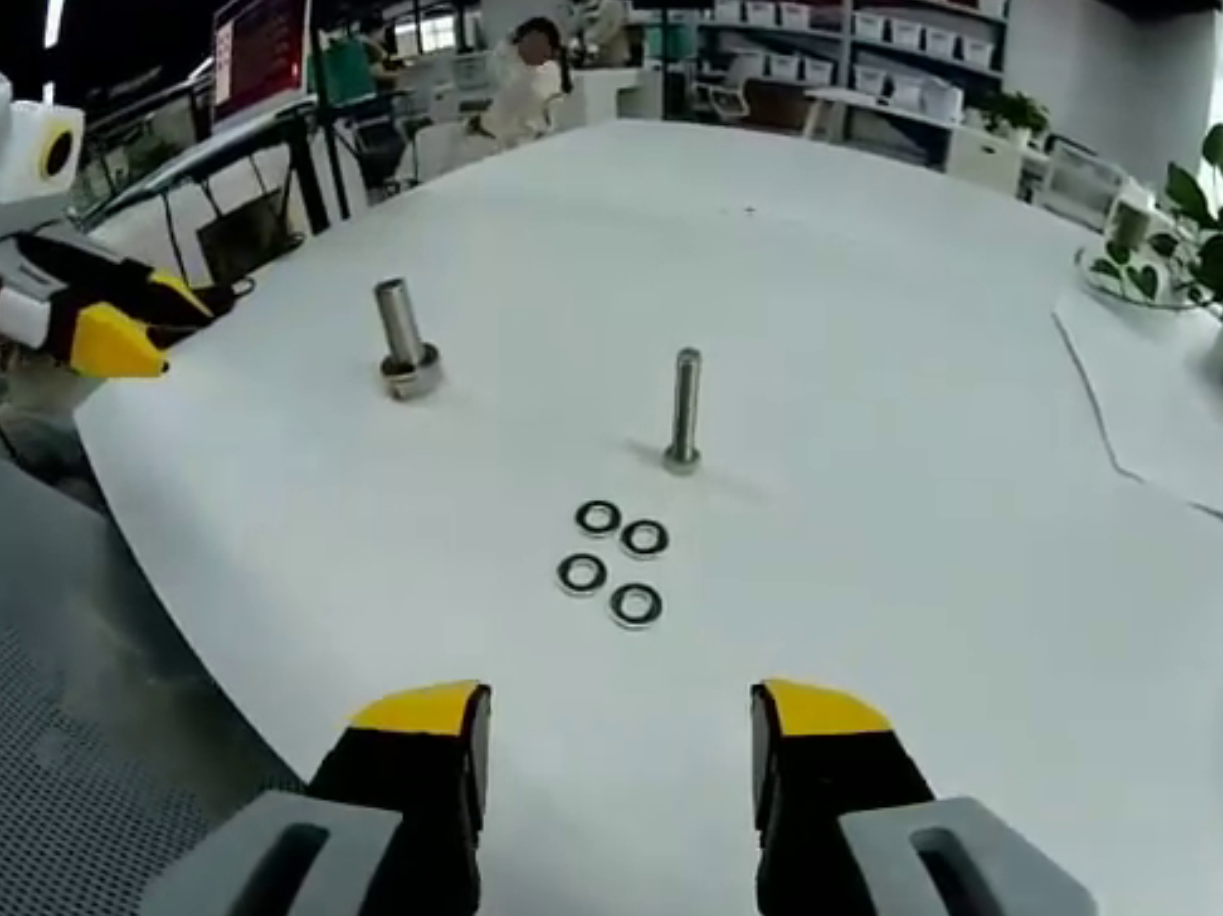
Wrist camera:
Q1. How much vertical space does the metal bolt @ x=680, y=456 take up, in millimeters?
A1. about 59 millimeters

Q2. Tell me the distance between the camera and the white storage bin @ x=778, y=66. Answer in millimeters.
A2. about 3555 millimeters

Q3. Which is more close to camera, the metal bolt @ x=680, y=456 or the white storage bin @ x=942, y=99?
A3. the metal bolt

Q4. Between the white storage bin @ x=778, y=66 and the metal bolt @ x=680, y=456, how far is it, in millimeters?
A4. about 4994 millimeters

